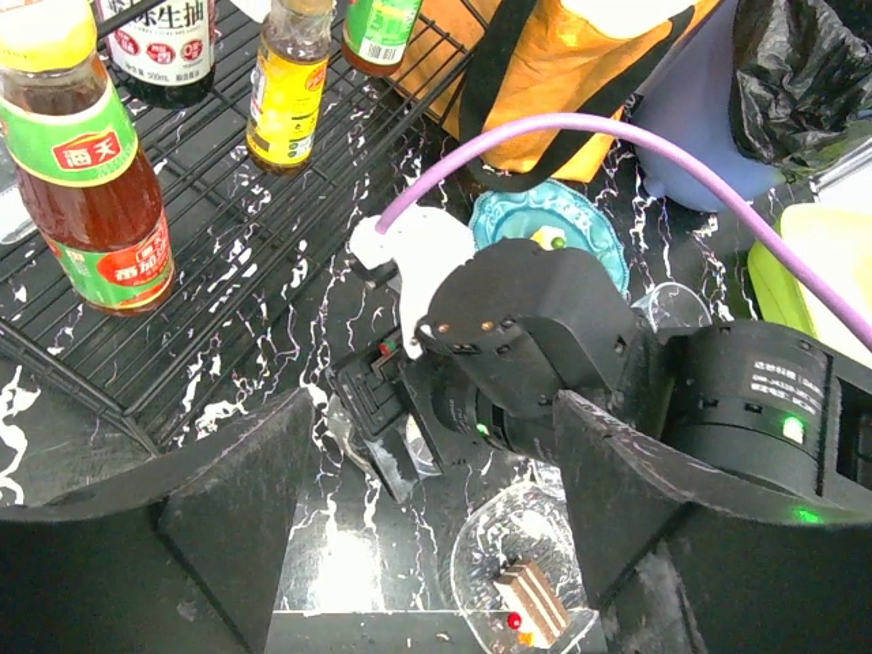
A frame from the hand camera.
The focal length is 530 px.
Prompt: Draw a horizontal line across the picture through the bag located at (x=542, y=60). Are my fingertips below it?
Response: Yep.

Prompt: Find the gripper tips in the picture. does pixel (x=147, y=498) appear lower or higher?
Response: In the picture, pixel (x=147, y=498) appears lower than the gripper tips.

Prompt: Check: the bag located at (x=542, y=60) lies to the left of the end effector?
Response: Nope.

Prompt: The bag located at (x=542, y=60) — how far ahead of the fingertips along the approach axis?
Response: Along the gripper's pointing direction, the bag located at (x=542, y=60) lies ahead of the fingertips by 36.7 cm.

